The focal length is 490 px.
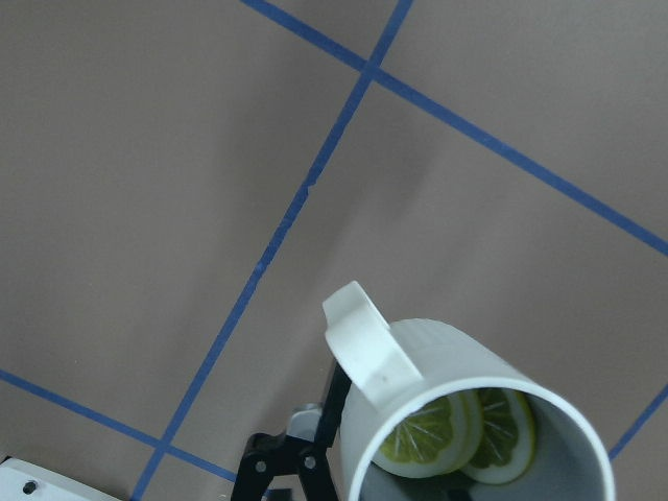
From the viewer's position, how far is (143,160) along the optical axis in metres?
0.40

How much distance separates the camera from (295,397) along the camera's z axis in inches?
18.15

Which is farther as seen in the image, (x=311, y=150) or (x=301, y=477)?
(x=311, y=150)

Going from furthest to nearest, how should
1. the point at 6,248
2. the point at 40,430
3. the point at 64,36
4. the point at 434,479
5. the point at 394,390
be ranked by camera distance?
1. the point at 40,430
2. the point at 6,248
3. the point at 64,36
4. the point at 434,479
5. the point at 394,390

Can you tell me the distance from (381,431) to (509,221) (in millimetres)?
294

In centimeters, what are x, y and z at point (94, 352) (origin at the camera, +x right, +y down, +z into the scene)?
(-22.0, 9.1, 44.5)

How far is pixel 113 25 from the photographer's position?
1.208ft

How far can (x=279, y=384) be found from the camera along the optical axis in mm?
457

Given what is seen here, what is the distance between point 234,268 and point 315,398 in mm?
148

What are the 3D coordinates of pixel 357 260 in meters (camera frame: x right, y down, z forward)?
(0.020, 0.006, 0.423)

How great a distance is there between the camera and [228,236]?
0.42 meters

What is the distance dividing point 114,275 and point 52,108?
14.4 centimetres

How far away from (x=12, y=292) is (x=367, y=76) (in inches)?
14.17

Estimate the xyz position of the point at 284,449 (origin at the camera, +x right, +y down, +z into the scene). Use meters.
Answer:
(-0.022, 0.087, 0.215)

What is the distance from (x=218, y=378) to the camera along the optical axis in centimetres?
45.4

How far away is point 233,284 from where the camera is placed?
42.8 cm

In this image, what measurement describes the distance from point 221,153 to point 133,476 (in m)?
0.34

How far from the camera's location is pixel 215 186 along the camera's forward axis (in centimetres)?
40.4

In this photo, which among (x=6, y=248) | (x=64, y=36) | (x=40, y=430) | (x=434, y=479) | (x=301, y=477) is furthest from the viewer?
(x=40, y=430)

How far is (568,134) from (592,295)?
0.15 meters

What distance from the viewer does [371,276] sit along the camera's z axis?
0.43 metres

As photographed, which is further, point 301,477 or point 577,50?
point 577,50

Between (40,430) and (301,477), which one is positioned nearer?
(301,477)
